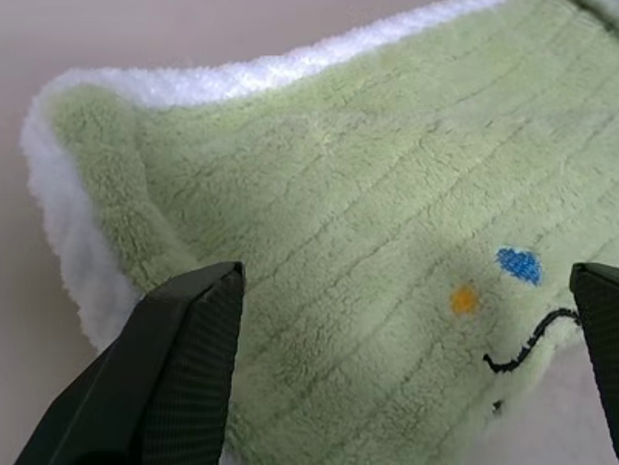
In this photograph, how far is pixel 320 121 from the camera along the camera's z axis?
14.6cm

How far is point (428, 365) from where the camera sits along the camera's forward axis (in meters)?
0.121

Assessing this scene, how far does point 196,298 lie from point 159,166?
0.058m

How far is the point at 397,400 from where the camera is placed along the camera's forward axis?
115 mm

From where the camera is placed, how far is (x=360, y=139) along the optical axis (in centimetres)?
14.6

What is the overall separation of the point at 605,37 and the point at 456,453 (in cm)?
15.4

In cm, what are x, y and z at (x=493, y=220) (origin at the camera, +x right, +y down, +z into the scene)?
(4.4, -0.3, 14.4)

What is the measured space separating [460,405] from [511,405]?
14mm

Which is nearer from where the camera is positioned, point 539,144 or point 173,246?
point 173,246

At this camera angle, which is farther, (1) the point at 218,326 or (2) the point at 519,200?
(2) the point at 519,200

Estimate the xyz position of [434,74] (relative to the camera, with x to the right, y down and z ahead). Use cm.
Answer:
(3.6, -4.5, 17.1)

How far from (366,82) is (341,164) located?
32mm

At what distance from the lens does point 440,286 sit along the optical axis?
0.433 ft

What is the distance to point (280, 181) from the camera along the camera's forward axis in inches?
5.36

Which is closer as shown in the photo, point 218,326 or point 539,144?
point 218,326

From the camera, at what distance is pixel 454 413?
0.119 metres

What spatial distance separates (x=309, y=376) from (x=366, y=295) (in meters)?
0.022

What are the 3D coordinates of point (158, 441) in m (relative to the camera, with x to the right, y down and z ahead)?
(-0.016, 0.021, 0.063)

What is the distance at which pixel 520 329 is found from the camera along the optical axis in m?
0.132

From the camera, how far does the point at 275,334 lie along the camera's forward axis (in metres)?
0.117

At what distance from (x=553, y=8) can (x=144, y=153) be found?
152mm
